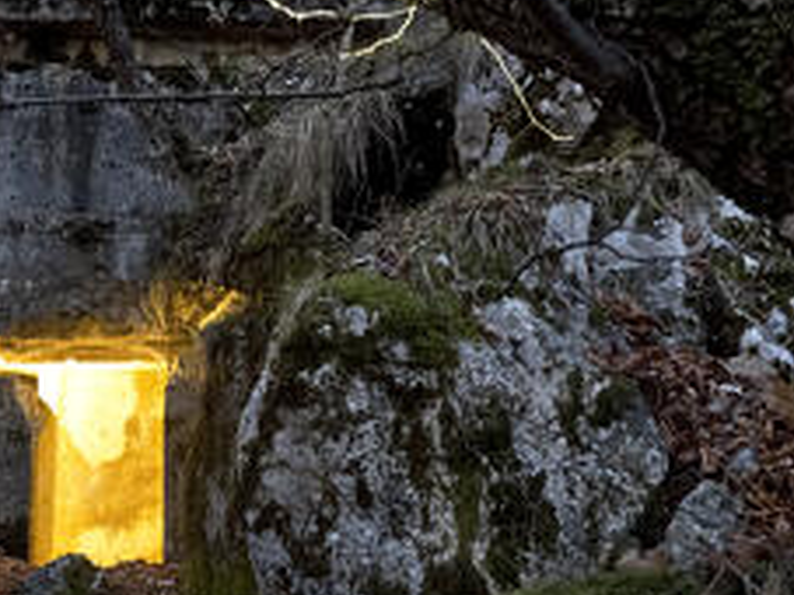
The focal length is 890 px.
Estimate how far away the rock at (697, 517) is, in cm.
290.6
